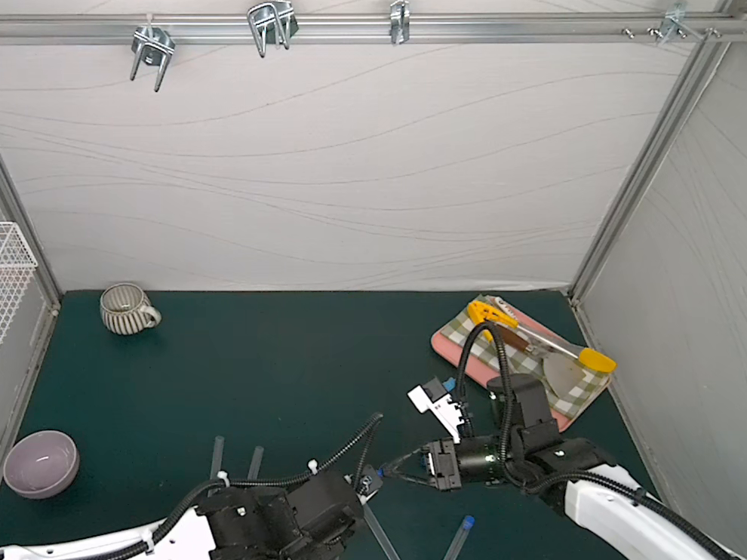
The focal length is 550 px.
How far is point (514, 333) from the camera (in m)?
1.15
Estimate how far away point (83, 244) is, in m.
1.17
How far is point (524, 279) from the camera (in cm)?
125.9
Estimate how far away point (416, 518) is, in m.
0.90
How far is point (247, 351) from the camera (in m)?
1.18
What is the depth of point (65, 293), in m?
1.25
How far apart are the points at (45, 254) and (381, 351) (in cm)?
74.2
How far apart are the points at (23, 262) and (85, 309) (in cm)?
43.1
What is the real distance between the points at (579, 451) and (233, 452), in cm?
56.3
